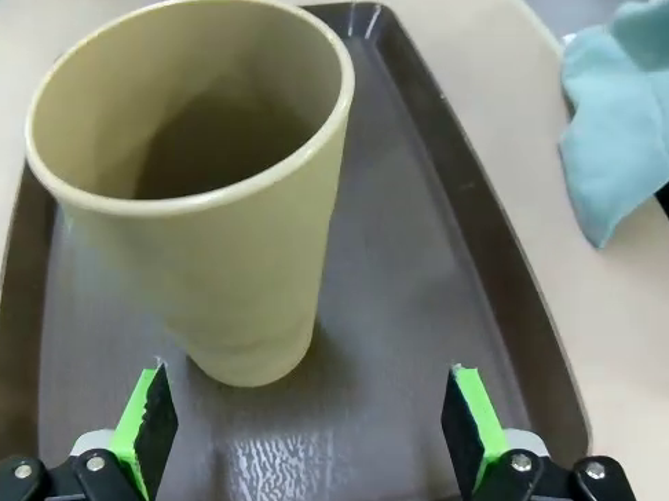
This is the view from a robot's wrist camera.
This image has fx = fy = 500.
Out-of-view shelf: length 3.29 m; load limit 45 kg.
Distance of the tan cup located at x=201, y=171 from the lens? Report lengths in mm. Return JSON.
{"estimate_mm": 197}
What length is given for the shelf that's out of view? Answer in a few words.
3.29 m
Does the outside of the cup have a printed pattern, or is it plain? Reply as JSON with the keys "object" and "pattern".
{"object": "cup", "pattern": "plain"}
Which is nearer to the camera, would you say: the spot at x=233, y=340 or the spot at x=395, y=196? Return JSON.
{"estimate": "spot at x=233, y=340"}
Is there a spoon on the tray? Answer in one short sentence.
No, there is no spoon on the tray.
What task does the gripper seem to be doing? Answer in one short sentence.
It seems to be reaching for, or letting go of, a cup on a tray.
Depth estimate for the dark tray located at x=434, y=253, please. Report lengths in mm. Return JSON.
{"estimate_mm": 281}
